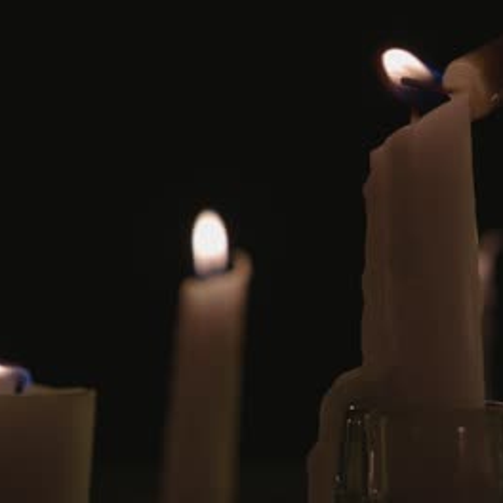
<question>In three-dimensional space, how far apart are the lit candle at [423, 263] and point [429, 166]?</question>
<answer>approx. 17 millimetres</answer>
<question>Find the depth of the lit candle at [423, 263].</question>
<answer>approx. 239 millimetres</answer>
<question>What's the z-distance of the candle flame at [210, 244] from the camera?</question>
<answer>approx. 382 millimetres</answer>
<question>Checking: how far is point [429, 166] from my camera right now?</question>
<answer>approx. 240 millimetres</answer>
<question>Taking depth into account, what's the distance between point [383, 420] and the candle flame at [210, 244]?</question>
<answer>approx. 150 millimetres</answer>
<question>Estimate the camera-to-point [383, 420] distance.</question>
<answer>approx. 237 millimetres</answer>
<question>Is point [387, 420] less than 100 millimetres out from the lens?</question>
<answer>no</answer>
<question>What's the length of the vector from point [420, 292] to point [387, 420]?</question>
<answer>approx. 22 millimetres</answer>
